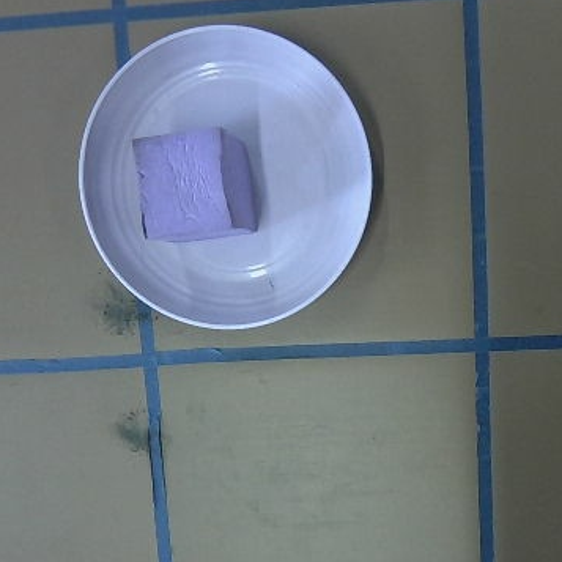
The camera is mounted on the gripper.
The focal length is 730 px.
width (the purple block): 2.9 inches
the purple block depth value: 17.7 inches
